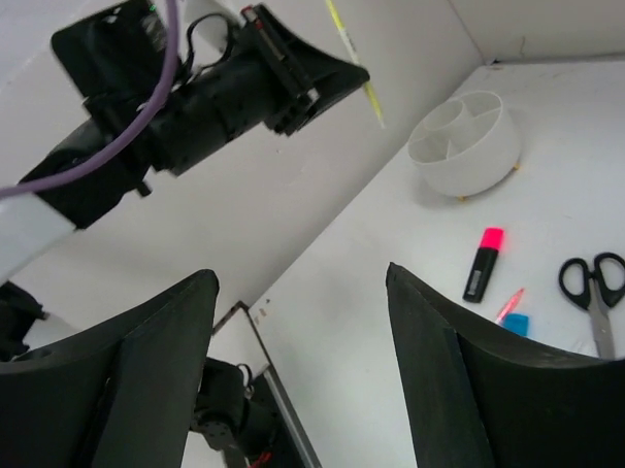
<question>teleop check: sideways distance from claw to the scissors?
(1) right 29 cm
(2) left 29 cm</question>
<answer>(1) right 29 cm</answer>
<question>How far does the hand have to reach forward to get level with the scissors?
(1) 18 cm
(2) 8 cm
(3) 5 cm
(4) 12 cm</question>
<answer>(4) 12 cm</answer>
